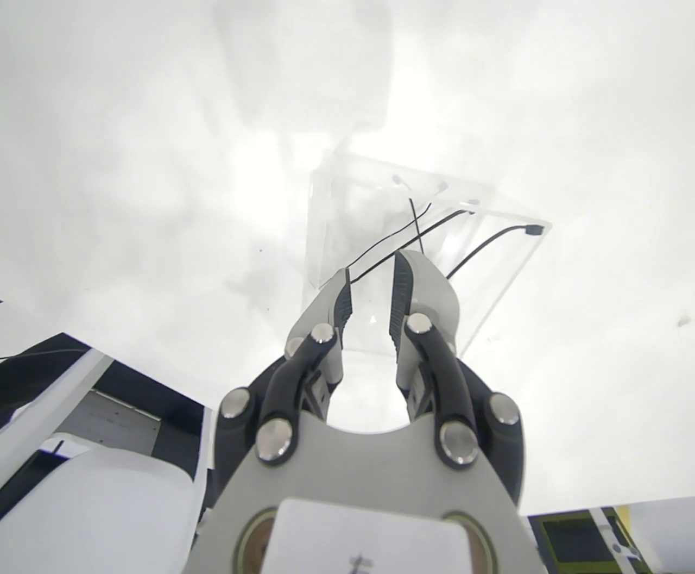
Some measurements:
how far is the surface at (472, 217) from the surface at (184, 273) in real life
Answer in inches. Best guess: 7.2 inches.
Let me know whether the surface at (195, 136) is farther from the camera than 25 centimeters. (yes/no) no
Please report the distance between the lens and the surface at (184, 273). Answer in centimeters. Roughly 15.9 centimeters from the viewpoint.
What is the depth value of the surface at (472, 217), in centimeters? Roughly 13.5 centimeters from the viewpoint.
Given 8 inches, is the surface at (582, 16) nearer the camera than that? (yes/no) yes
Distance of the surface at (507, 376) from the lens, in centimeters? That's 21.4 centimeters.
